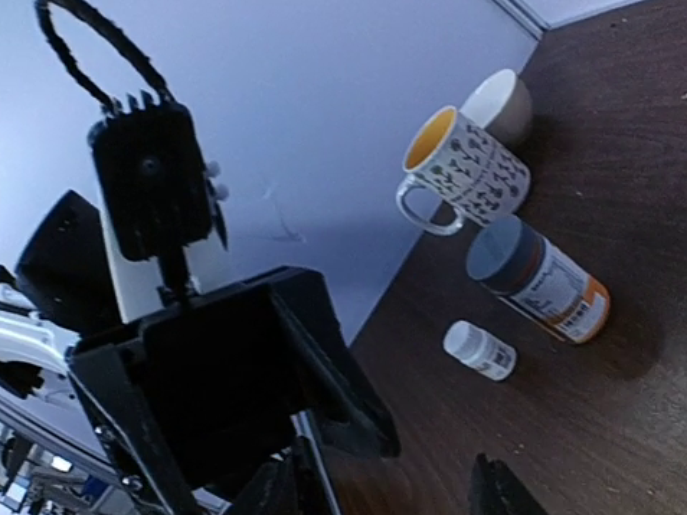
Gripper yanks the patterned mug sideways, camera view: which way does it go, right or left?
left
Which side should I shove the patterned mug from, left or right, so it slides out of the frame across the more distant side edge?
right
